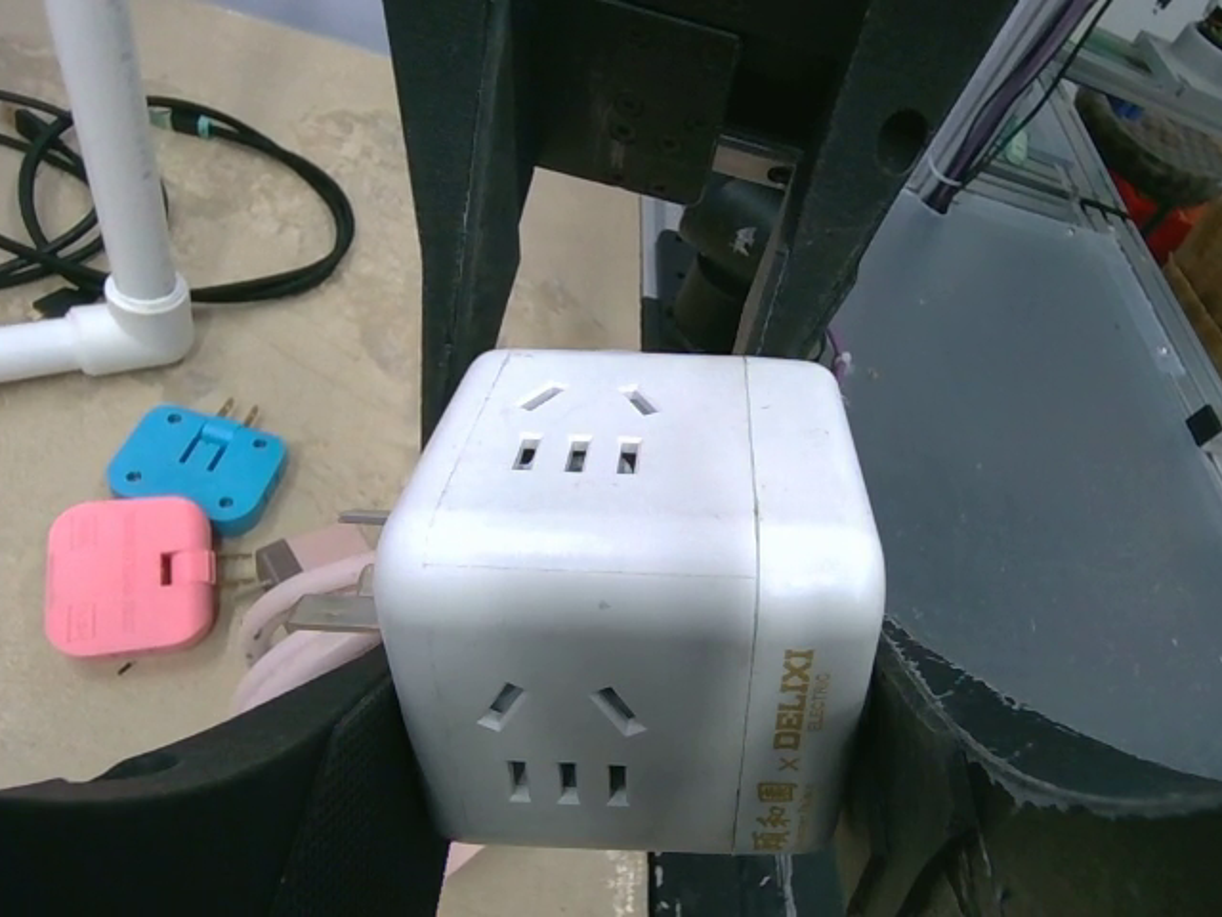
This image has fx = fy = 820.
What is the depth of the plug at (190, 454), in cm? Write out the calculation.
Physical size ≈ 6.8 cm
Opposite edges: (132, 432), (275, 486)
Size in the image = √((275 - 132)² + (486 - 432)²) = 153 px
Distance = focal length · physical size / size in the image = 820 · 6.8 / 153 = 36.4 cm
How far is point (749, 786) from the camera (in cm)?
10.2
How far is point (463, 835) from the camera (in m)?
0.109
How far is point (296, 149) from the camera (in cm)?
54.5
